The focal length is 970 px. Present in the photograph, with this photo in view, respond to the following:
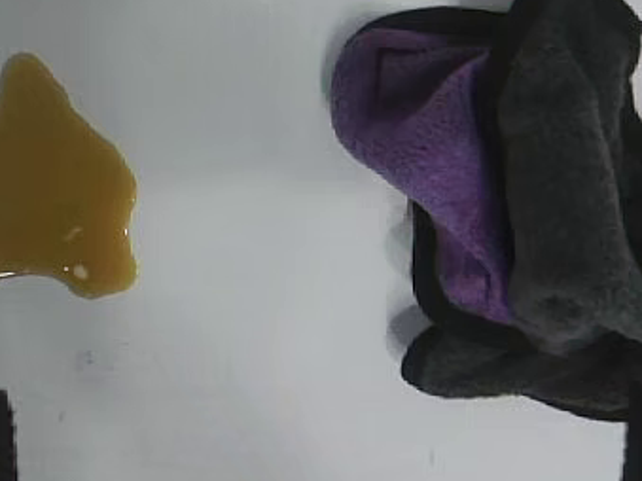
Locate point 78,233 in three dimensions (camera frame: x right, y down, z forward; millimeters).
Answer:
(-77, -2, 306)

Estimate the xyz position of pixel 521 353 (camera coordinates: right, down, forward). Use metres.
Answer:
(0.053, 0.030, 0.261)

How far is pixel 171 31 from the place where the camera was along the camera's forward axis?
0.957ft

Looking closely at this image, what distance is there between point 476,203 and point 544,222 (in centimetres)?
2.8

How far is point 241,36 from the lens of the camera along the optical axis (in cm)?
28.7

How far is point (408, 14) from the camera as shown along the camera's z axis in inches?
10.79

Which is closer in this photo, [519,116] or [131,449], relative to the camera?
[519,116]

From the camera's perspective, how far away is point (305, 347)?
30.0cm

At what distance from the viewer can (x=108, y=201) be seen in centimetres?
30.3

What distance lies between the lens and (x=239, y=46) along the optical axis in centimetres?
28.8

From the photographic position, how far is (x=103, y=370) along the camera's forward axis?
316 mm

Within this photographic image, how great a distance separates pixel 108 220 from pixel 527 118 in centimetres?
13.7

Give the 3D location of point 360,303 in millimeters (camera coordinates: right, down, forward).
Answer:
(12, 19, 294)

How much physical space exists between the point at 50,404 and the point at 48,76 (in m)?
0.108

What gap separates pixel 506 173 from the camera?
242mm

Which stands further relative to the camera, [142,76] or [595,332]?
[142,76]

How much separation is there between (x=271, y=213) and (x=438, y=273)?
59 mm

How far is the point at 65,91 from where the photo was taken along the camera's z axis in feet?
0.989

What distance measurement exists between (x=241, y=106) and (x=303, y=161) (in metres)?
0.025

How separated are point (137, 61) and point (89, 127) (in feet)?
0.085

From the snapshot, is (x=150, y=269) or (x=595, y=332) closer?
(x=595, y=332)
